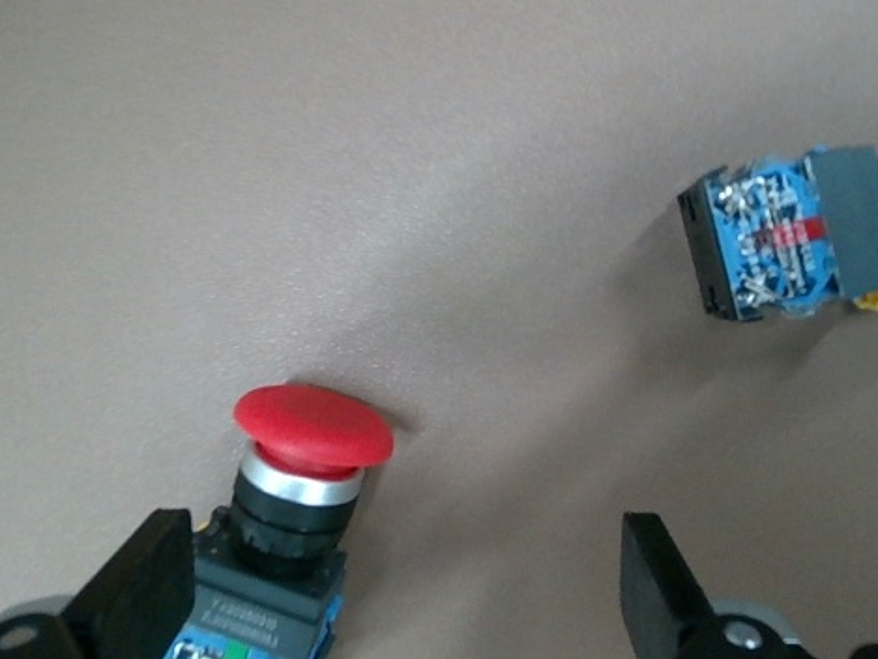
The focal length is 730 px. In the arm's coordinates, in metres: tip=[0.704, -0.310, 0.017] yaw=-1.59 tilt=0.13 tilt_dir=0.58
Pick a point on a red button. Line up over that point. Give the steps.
Red button: pixel (309, 431)
Going straight down, the gripper lands at: (424, 488)
Gap right in the image ≈ -0.023 m
Gap up in the image ≈ 0.023 m
Image right, in the arm's axes = (cos(yaw), sin(yaw)) = (cos(-1.59), sin(-1.59)) = (-0.019, -1.000)
Image up, in the arm's axes = (-sin(yaw), cos(yaw)) = (1.000, -0.019)
Move = gap right × image right + gap up × image up = -0.023 × (-0.019, -1.000) + 0.023 × (1.000, -0.019) = (0.023, 0.023) m
New position = tip + move = (0.704, -0.310) + (0.023, 0.023) = (0.727, -0.287) m
Length of the move = √(0.023² + 0.023²) = 0.033 m
Already lined up (within 0.02 m)? 0.033 ≥ 0.02, so no
